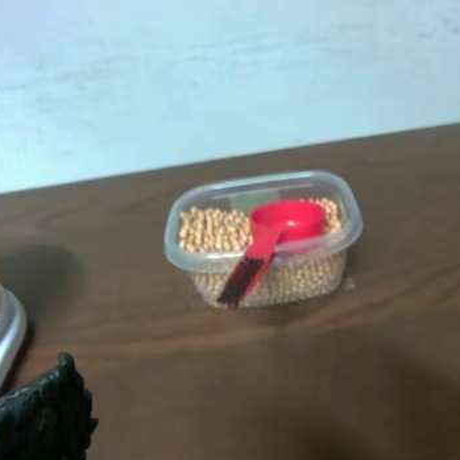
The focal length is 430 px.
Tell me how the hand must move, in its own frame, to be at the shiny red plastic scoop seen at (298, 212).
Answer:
Right: 1.1 centimetres, down: 7.0 centimetres, forward: 28.6 centimetres.
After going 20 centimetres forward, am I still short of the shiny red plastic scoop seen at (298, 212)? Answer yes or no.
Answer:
Yes.
